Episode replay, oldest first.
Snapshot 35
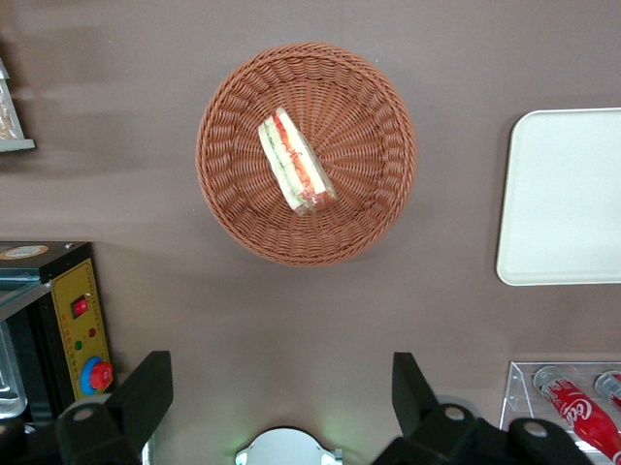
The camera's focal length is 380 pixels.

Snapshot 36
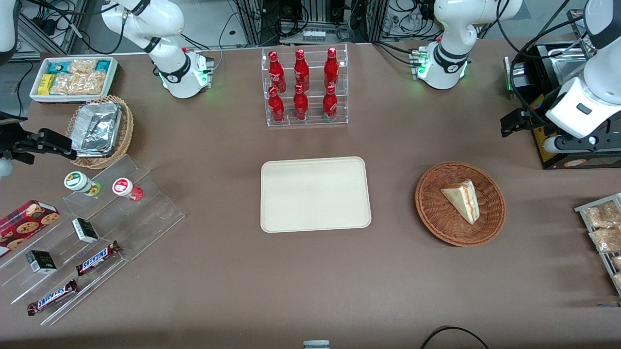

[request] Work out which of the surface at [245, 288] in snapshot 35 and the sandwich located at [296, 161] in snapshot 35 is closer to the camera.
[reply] The sandwich located at [296, 161] in snapshot 35.
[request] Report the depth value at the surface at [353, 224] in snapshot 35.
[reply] About 55.5 cm.
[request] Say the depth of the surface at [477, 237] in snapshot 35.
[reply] About 58.1 cm.
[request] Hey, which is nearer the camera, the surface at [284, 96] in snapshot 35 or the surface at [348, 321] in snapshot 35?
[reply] The surface at [284, 96] in snapshot 35.
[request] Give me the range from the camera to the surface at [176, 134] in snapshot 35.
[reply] About 54.7 cm.
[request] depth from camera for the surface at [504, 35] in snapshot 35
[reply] About 49.9 cm.
